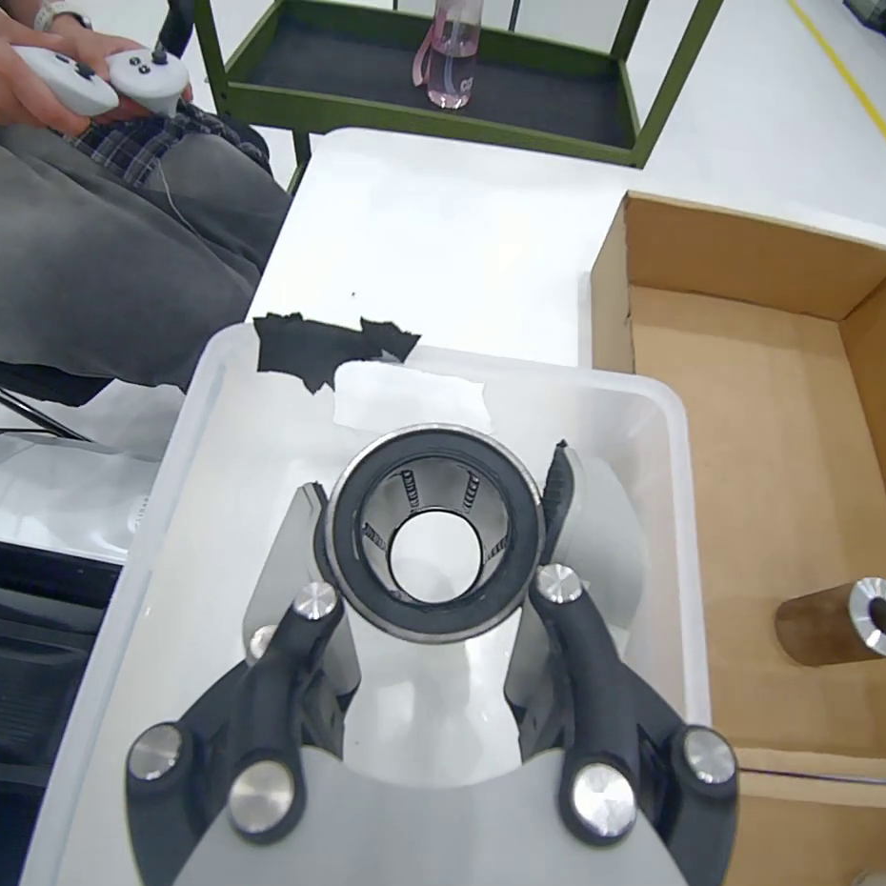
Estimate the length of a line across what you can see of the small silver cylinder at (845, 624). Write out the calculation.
Real size ≈ 3.7 cm
Edge pixels: (842, 584), (849, 661)
Apparent size = √((849 - 842)² + (661 - 584)²) = 77 px
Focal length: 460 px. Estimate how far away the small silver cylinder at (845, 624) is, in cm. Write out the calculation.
Distance from the camera = focal length × real size / apparent size = 460 × 3.7 / 77 = 22.1 cm
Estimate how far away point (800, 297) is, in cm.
33.3
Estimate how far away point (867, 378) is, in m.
0.32
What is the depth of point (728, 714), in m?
0.23
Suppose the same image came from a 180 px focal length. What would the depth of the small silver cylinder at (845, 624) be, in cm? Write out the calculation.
Distance from the camera = focal length × real size / apparent size = 180 × 3.7 / 77 = 8.6 cm
